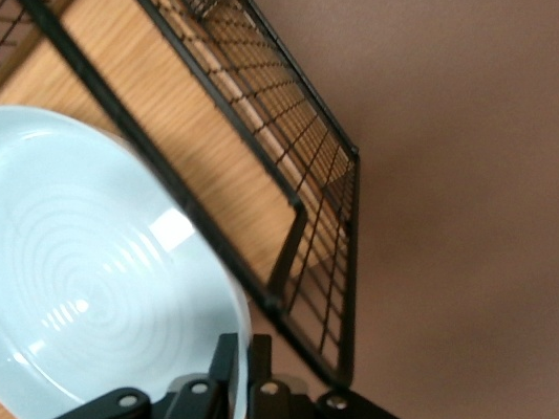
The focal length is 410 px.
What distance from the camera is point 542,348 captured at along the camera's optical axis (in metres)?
0.346

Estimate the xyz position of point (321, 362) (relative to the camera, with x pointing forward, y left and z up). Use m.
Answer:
(0.091, -0.009, -0.035)

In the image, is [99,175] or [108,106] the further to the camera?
[99,175]

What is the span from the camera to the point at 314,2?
288 millimetres

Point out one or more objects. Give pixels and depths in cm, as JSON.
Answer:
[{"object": "plate", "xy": [72, 274], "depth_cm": 18.7}]

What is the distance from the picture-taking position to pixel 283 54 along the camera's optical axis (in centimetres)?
29.7

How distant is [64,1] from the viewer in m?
0.161

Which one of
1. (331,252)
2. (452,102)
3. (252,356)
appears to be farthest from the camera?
(452,102)

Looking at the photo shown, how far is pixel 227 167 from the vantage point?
0.568 ft

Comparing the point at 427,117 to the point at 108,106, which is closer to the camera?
the point at 108,106

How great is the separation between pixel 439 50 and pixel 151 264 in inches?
9.55

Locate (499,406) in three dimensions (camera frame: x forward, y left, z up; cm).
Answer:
(37.4, -20.4, -18.4)

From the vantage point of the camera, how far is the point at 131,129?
83mm

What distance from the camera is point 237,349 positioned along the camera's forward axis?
0.493 feet

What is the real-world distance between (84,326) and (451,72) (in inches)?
11.10

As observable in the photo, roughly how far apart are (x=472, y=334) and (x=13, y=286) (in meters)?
0.347

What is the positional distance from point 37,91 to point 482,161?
0.948 ft

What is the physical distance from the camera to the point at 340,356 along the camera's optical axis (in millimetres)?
103
